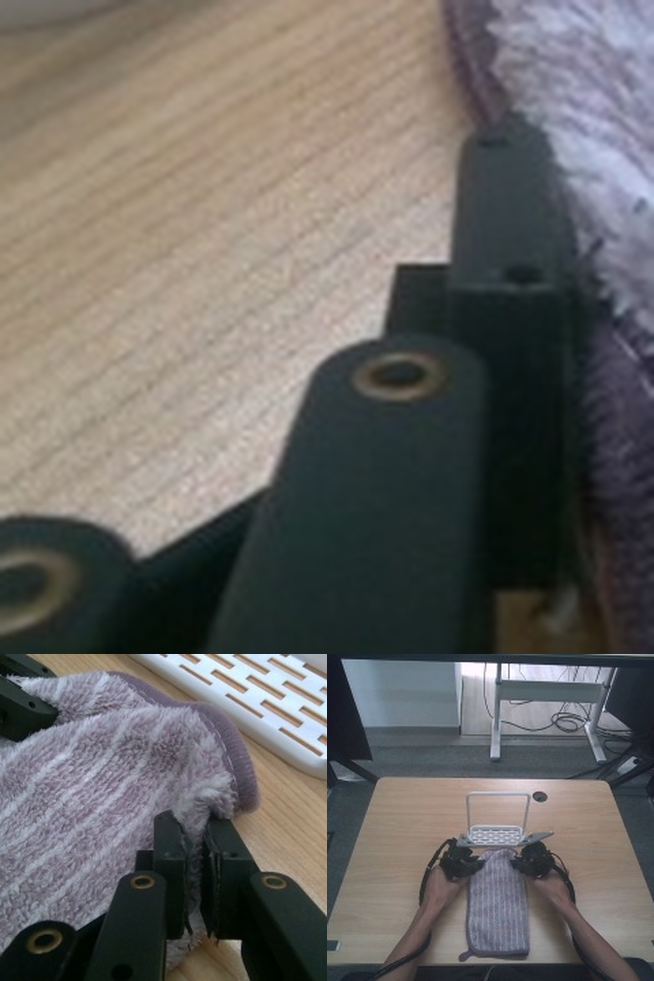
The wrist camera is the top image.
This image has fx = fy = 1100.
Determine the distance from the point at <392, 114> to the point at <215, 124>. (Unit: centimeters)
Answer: I'd say 1.9 centimeters.
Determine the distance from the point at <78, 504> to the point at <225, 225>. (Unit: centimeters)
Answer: I'd say 3.0 centimeters.
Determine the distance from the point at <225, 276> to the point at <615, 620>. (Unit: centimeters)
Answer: I'd say 5.4 centimeters.
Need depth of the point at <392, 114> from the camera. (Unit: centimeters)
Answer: That's 12.1 centimeters.
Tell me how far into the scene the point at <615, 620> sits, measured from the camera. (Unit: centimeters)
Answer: About 8.3 centimeters.
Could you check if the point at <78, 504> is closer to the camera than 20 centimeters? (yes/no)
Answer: yes
